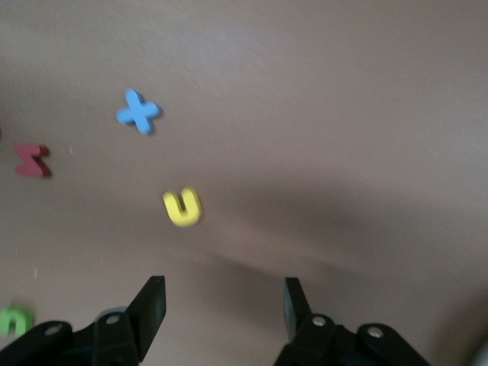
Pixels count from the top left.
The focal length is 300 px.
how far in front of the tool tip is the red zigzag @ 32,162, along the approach I'd say 61 mm.
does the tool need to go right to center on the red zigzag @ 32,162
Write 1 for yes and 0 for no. 0
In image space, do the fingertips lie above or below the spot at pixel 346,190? In the picture, the fingertips are below the spot at pixel 346,190.
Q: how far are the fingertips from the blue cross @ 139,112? I'd put it at 133 mm.
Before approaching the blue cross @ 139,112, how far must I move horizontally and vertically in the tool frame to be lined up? Shift 63 mm left and 104 mm up.
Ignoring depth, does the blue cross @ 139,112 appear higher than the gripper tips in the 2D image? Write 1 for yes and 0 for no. 1.
